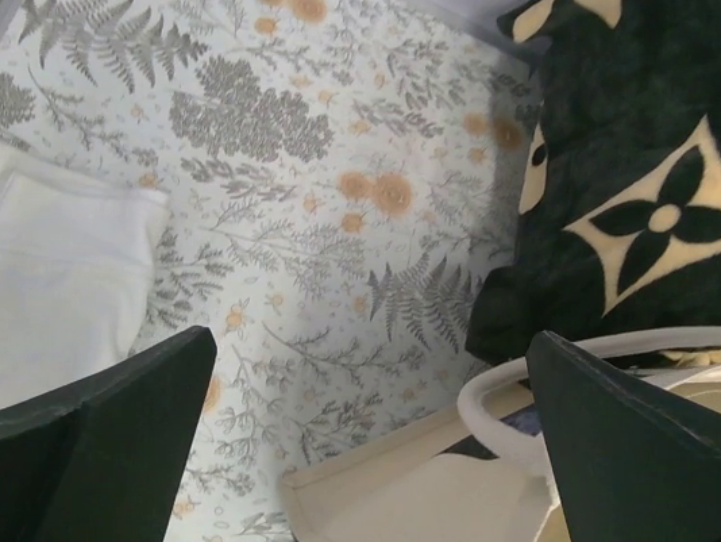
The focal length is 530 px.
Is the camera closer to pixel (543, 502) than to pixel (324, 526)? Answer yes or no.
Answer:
Yes.
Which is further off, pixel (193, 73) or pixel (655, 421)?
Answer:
pixel (193, 73)
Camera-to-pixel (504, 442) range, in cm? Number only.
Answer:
24.6
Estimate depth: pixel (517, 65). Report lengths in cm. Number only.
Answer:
63.3
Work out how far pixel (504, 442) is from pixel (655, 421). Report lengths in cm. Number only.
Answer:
17.6
